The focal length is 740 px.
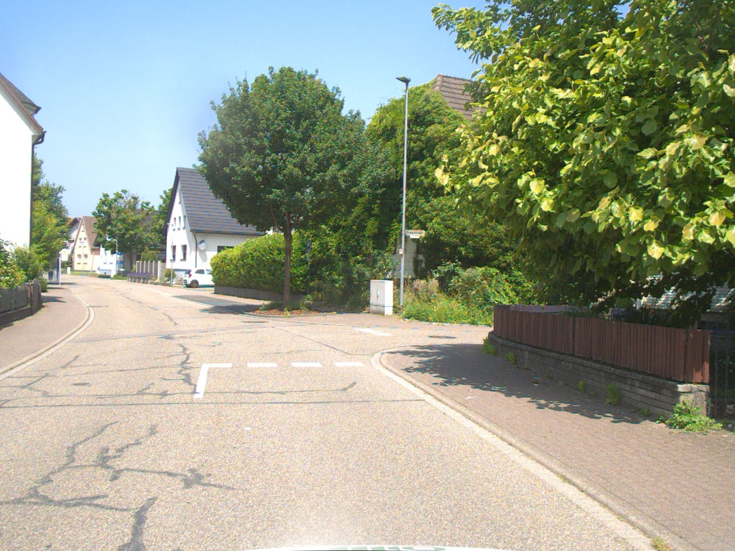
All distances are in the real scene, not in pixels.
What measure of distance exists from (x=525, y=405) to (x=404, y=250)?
671 inches

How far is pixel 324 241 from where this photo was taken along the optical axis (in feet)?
105

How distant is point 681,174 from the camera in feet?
22.3

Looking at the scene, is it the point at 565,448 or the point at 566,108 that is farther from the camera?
the point at 566,108

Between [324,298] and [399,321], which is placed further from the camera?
[324,298]

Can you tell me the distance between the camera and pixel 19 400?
8876 mm

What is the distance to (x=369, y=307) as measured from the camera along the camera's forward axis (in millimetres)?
27831

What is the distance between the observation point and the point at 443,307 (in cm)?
2410

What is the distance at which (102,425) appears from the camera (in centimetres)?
743

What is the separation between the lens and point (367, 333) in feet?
63.2

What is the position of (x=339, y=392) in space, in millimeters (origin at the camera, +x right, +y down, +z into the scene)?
(-362, 1449, 9639)

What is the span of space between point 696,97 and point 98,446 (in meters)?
6.48

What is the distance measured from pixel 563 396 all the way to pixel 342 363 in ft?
14.9

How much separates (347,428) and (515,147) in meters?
3.68

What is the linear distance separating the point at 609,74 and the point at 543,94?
2.62 ft

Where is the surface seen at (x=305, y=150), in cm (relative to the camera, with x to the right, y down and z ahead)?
(-191, -367, 2270)

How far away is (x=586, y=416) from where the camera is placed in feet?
25.8

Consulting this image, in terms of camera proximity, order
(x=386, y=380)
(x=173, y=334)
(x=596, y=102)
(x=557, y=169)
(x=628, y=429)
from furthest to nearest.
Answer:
(x=173, y=334)
(x=386, y=380)
(x=557, y=169)
(x=596, y=102)
(x=628, y=429)

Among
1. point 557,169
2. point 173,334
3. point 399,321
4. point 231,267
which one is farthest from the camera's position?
point 231,267

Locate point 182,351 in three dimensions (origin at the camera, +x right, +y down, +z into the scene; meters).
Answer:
(-3.61, 1.41, 14.36)

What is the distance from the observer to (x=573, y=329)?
1026cm

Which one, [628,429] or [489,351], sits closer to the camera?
[628,429]

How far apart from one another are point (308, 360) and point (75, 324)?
35.0 ft
